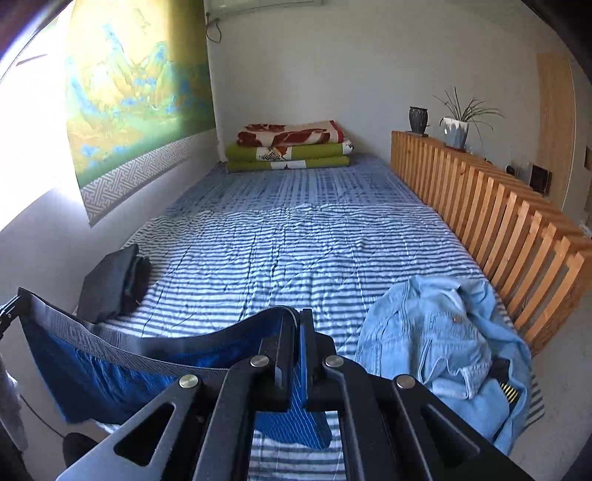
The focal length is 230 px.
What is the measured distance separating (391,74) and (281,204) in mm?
1570

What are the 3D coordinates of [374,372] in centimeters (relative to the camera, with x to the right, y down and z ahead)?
(13.5, 20.0, 34.5)

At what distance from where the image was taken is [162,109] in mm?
937

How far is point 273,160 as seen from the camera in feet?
4.744

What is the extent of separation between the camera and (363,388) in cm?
6.2

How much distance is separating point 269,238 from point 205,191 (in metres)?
0.797

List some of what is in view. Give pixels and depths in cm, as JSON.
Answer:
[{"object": "striped bed", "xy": [296, 241], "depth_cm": 73.3}]

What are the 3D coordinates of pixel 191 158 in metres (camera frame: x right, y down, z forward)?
(-0.736, -0.692, 1.369)

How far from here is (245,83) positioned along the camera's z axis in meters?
1.463

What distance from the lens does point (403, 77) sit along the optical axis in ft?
4.298

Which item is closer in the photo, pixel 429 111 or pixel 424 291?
pixel 424 291

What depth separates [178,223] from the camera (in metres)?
0.946

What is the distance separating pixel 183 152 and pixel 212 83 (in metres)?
0.839

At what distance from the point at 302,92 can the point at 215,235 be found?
1473mm

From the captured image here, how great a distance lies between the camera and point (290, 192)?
1126 millimetres

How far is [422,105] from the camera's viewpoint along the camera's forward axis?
1.428 m

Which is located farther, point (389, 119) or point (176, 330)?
point (389, 119)

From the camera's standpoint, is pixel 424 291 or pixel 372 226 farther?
pixel 372 226
